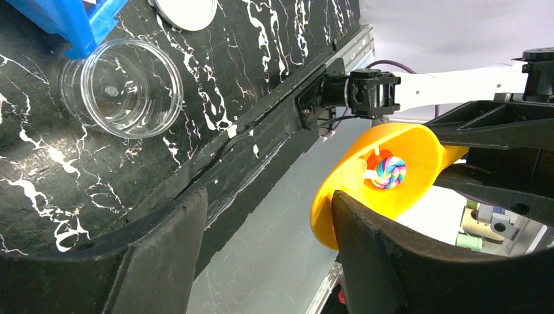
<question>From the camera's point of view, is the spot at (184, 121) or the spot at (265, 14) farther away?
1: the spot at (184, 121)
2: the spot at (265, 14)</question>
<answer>2</answer>
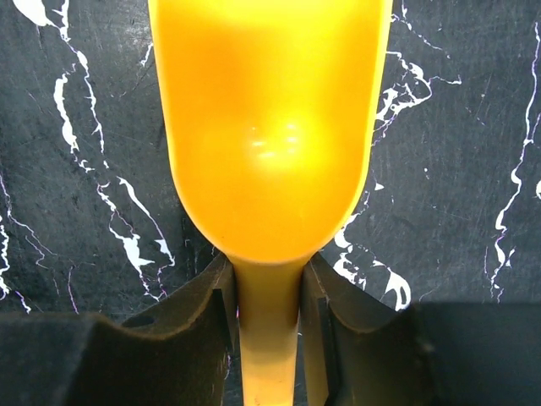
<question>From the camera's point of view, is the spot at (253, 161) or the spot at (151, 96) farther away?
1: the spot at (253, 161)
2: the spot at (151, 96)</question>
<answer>2</answer>
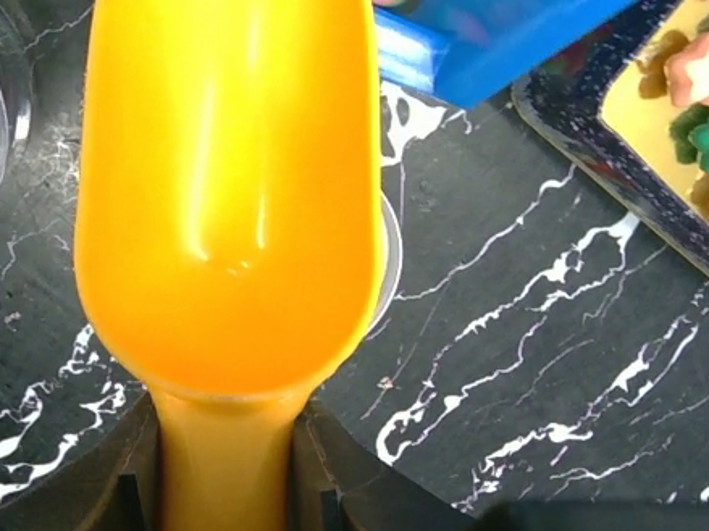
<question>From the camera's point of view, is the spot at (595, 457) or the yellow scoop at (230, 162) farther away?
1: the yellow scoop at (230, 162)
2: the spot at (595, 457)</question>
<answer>2</answer>
